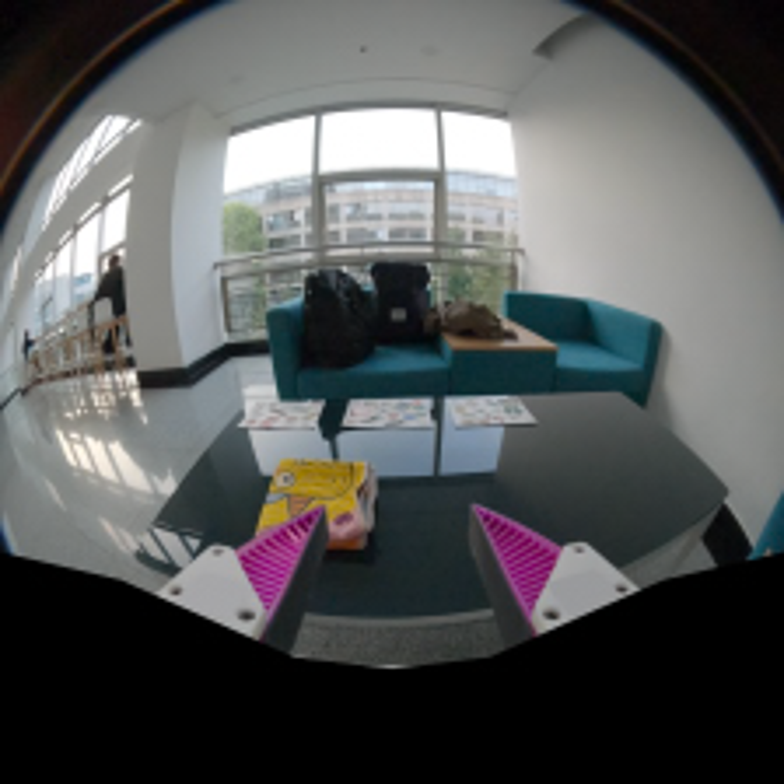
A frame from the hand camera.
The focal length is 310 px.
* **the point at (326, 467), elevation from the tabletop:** 0.04 metres
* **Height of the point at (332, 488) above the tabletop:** 0.03 metres
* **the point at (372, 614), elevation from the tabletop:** 0.00 metres
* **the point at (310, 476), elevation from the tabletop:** 0.03 metres
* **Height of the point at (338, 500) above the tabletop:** 0.03 metres
